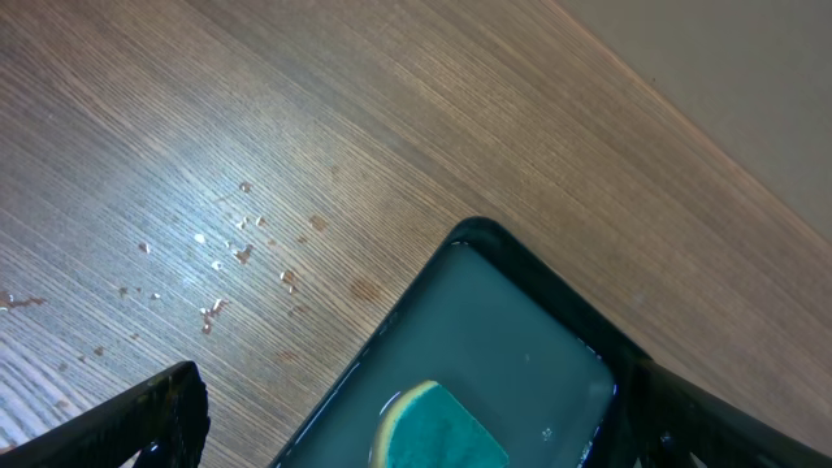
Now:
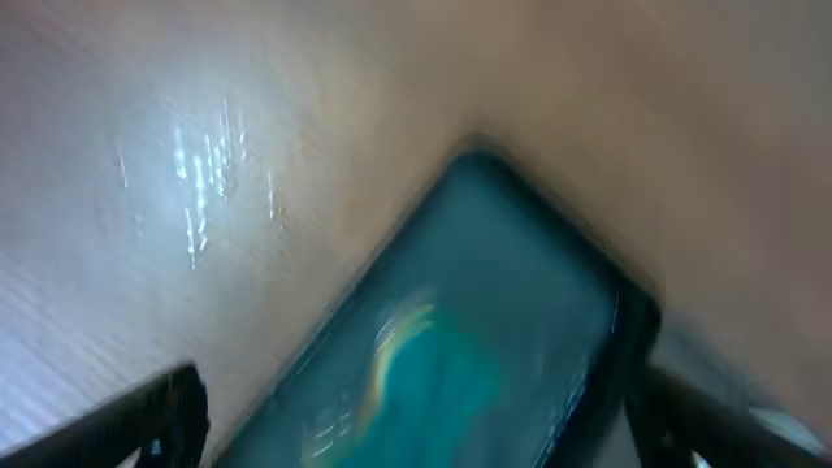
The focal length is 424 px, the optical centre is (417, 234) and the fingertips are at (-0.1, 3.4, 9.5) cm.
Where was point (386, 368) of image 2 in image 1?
[389, 437]
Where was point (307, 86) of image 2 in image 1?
[318, 158]
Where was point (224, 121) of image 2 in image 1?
[240, 189]
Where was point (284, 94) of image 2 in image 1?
[296, 165]
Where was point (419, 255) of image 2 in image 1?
[422, 323]
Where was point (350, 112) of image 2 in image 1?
[357, 184]
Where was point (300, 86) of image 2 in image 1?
[312, 158]
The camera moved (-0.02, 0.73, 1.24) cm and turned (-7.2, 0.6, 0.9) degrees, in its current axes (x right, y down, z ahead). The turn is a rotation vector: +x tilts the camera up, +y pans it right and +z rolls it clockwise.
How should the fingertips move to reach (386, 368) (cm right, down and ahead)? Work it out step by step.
In image 1: (389, 437)
Lens distortion: small
Without the rotation = (389, 437) rotated by (7.2, -0.6, -0.9) degrees = (389, 375)
Parallax in y = 375 - 368 = 7 px, too small to triangulate
Depth by eye ≈ 26.3 cm
Right of the camera = (x - centre x) × depth / focal length = (386 - 417) × 26.3 / 424 = -1.9 cm
Down from the camera = (y - centre y) × depth / focal length = (368 - 234) × 26.3 / 424 = 8.3 cm
From the fingertips = (right, down, depth) - fingertips = (-1.9, 8.3, 26.3) - (-0.1, 3.4, 9.5) = (-1.8, 4.9, 16.8) cm
If I closed now, would that point be between the fingertips? no
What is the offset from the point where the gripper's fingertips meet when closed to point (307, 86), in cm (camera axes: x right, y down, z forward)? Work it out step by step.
In image 1: (318, 158)
Lens distortion: small
Without the rotation = (318, 158) rotated by (7.2, -0.6, -0.9) degrees = (308, 103)
Parallax in y = 103 - 86 = 17 px
Pixels from centre = 103 - 234 = -131 px
Depth = (focal length × move down - pixels from centre × move ahead) / parallax = (424 × 0.73 - (-131) × 1.24) / 17 = (309.52 - (-162.44)) / 17 = 471.96 / 17 = 27.8 cm
Right of the camera = (x - centre x) × depth / focal length = (307 - 417) × 27.8 / 424 = -7.2 cm
Down from the camera = (y - centre y) × depth / focal length = (86 - 234) × 27.8 / 424 = -9.7 cm
From the fingertips = (right, down, depth) - fingertips = (-7.2, -9.7, 27.8) - (-0.1, 3.4, 9.5) = (-7.1, -13.1, 18.3) cm
If I closed now, would that point be between the fingertips? no
